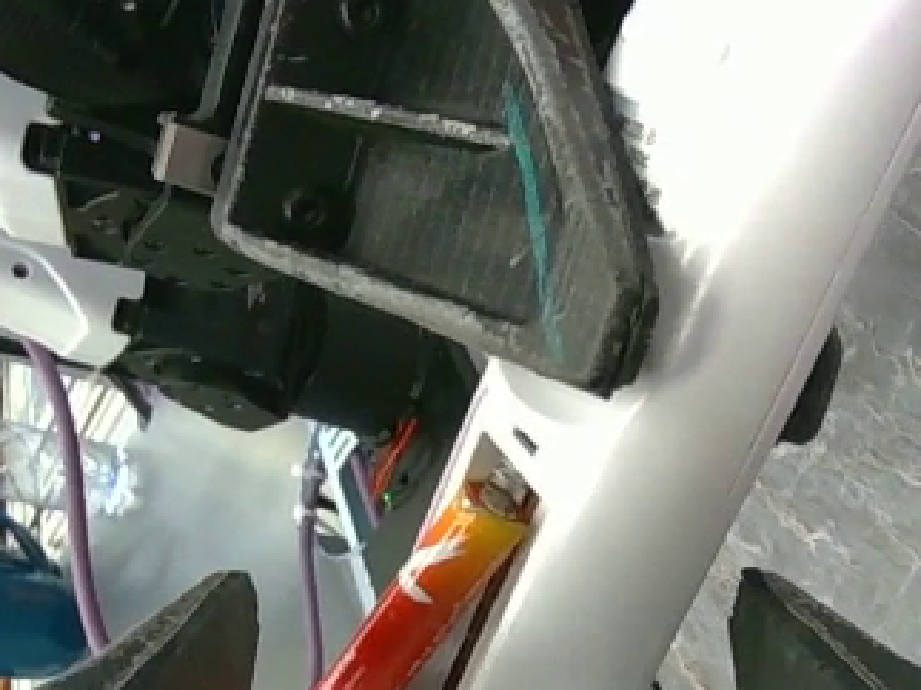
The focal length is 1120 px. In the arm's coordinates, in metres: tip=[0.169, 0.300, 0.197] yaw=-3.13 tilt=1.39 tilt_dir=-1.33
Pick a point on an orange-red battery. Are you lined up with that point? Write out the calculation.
Orange-red battery: pixel (426, 597)
Where the gripper would land if lowered vertically: (488, 591)
Gap right in the image ≈ -0.001 m
Gap up in the image ≈ -0.002 m
Image right, in the arm's axes = (cos(yaw), sin(yaw)) = (cos(-3.13), sin(-3.13)) = (-1.000, -0.012)
Image up, in the arm's axes = (-sin(yaw), cos(yaw)) = (0.012, -1.000)
Move = gap right * image right + gap up * image up = -0.001 * (-1.000, -0.012) + (-0.002) * (0.012, -1.000) = (0.001, 0.002) m
Goal = tip + move = (0.169, 0.300) + (0.001, 0.002) = (0.170, 0.302) m
Length of the move = sqrt(0.001^2 + 0.002^2) = 0.002 m
Lined up (within 0.02 m)? 0.002 < 0.02, so yes
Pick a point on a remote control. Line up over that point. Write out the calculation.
Remote control: pixel (768, 198)
Where the gripper would land if lowered vertically: (488, 591)
Gap right in the image ≈ 0.059 m
Gap up in the image ≈ 0.024 m
Image right, in the arm's axes = (cos(yaw), sin(yaw)) = (cos(-3.13), sin(-3.13)) = (-1.000, -0.012)
Image up, in the arm's axes = (-sin(yaw), cos(yaw)) = (0.012, -1.000)
Move = gap right * image right + gap up * image up = 0.059 * (-1.000, -0.012) + 0.024 * (0.012, -1.000) = (-0.059, -0.025) m
Goal = tip + move = (0.169, 0.300) + (-0.059, -0.025) = (0.110, 0.275) m
Length of the move = sqrt((-0.059)^2 + (-0.025)^2) = 0.064 m
Lined up before moving (within 0.02 m)? 0.064 >= 0.02, so no
